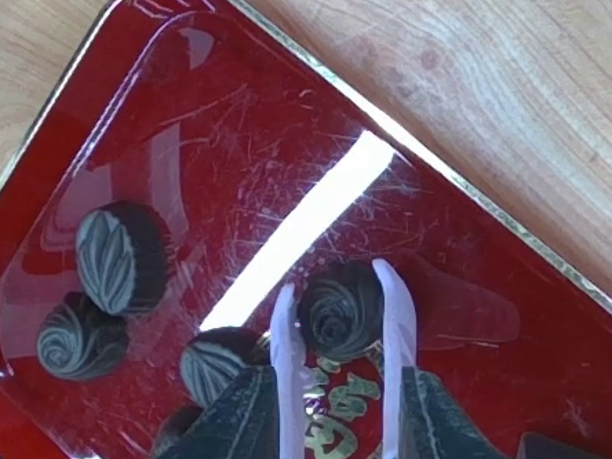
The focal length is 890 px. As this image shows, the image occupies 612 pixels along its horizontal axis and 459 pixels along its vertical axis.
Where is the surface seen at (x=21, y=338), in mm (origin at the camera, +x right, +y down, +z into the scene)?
(-97, 37, 305)

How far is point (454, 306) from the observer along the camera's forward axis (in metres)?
0.254

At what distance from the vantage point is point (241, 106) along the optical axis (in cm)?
27.1

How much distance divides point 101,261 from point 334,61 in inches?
3.64

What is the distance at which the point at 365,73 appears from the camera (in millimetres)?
260

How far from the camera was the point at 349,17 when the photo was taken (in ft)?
0.856

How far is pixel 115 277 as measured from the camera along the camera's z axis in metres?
0.273

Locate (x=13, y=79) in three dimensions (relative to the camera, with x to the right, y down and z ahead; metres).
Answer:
(-0.097, -0.049, 0.301)

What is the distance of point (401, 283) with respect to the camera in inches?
10.08

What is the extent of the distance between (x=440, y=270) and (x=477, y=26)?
0.226 feet

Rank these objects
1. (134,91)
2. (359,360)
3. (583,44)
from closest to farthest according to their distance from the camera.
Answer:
(583,44), (359,360), (134,91)

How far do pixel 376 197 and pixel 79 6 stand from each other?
0.379ft

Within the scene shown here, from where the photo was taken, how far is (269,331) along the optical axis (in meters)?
0.274

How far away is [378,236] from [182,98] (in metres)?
0.074

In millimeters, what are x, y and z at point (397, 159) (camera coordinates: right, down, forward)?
(27, -20, 257)

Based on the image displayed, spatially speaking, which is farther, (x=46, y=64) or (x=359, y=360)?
(x=46, y=64)

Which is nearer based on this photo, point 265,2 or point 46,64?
point 265,2

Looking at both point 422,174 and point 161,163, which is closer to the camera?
point 422,174

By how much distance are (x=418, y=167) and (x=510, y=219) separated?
0.118 ft

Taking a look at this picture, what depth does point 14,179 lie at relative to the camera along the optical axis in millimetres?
282

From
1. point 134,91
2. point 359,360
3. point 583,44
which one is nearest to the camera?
point 583,44

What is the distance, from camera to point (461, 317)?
253 mm

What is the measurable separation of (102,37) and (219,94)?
1.53 inches
